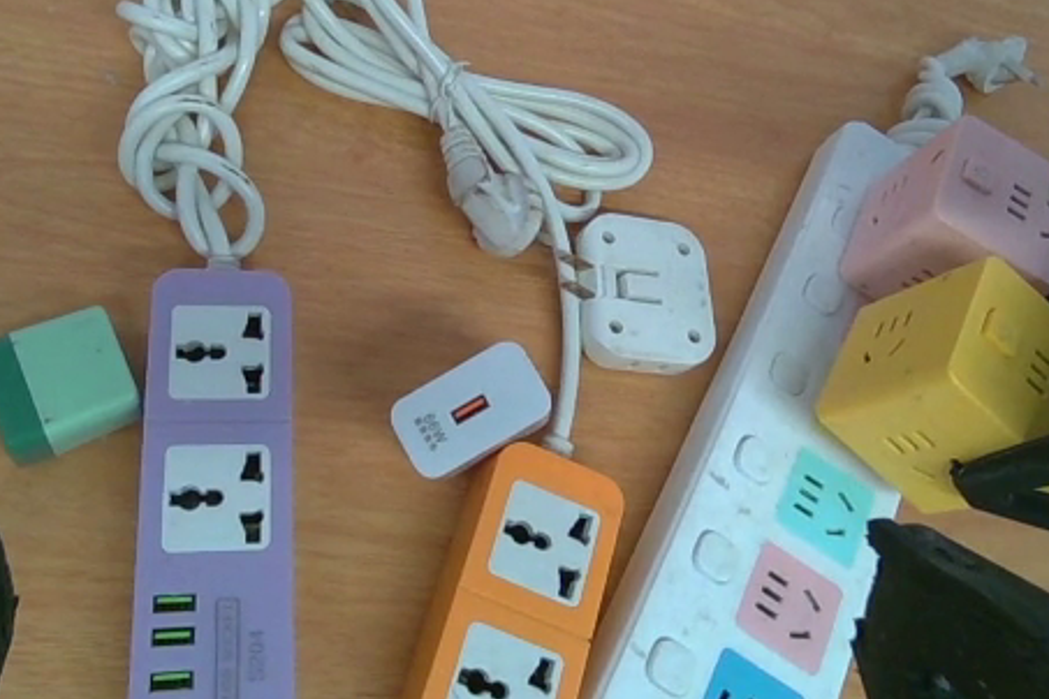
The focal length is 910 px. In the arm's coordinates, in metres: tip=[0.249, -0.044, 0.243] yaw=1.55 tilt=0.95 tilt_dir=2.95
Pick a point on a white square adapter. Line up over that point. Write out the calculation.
White square adapter: at (480, 408)
Where the gripper would land: (266, 664)
Error right in the picture: about 0.059 m
Error up in the picture: about 0.078 m
Picture right, in the arm's axes = (cos(yaw), sin(yaw)) = (cos(1.55), sin(1.55)) = (0.021, 1.000)
Picture up, in the arm's axes = (-sin(yaw), cos(yaw)) = (-1.000, 0.021)
Move = error right * picture right + error up * picture up = 0.059 * (0.021, 1.000) + 0.078 * (-1.000, 0.021) = (-0.077, 0.061) m
Goal = tip + move = (0.249, -0.044) + (-0.077, 0.061) = (0.172, 0.017) m
Length of the move = sqrt((-0.077)^2 + 0.061^2) = 0.098 m
Lined up already (within 0.02 m)? 0.098 >= 0.02, so no
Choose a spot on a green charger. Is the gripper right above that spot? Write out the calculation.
Green charger: at (56, 385)
Where the gripper would land: (266, 664)
Error right in the picture: about -0.077 m
Error up in the picture: about 0.082 m
Picture right, in the arm's axes = (cos(yaw), sin(yaw)) = (cos(1.55), sin(1.55)) = (0.021, 1.000)
Picture up, in the arm's axes = (-sin(yaw), cos(yaw)) = (-1.000, 0.021)
Move = error right * picture right + error up * picture up = -0.077 * (0.021, 1.000) + 0.082 * (-1.000, 0.021) = (-0.084, -0.075) m
Goal = tip + move = (0.249, -0.044) + (-0.084, -0.075) = (0.165, -0.119) m
Length of the move = sqrt((-0.084)^2 + (-0.075)^2) = 0.113 m
Lined up (within 0.02 m)? 0.113 >= 0.02, so no
